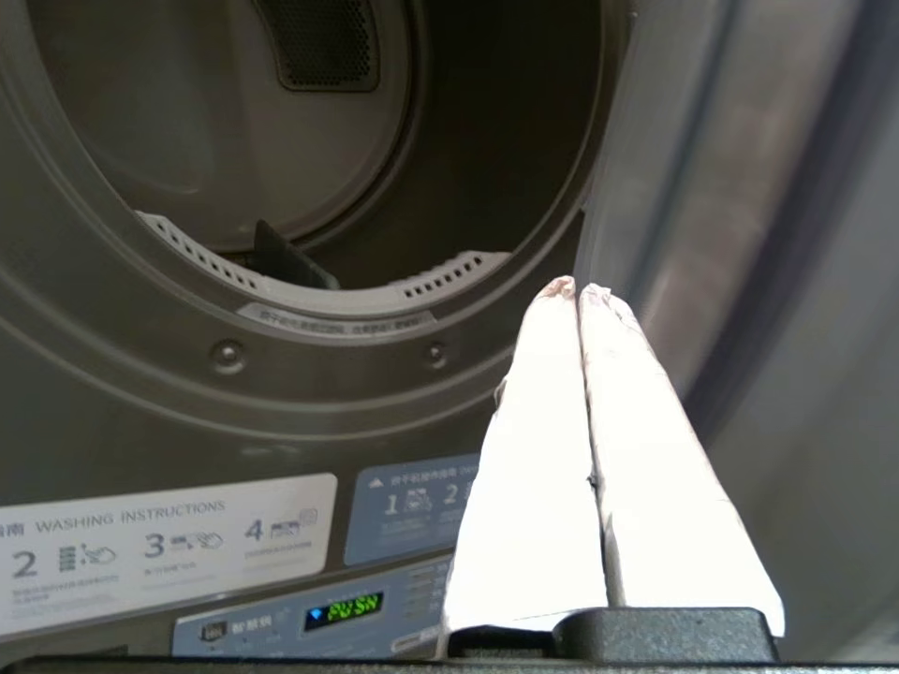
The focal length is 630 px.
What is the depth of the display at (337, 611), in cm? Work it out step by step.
Physical span ~ 6.7 cm
Edge pixels: (305, 621), (382, 599)
Span in the image = sqrt((382 - 305)**2 + (621 - 599)**2) = 80 px
Distance = focal length * physical span / span in the image = 630 * 6.7 / 80 = 52.8 cm
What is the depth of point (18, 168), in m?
0.321
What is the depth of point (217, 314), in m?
0.410
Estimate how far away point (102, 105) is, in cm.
84.1
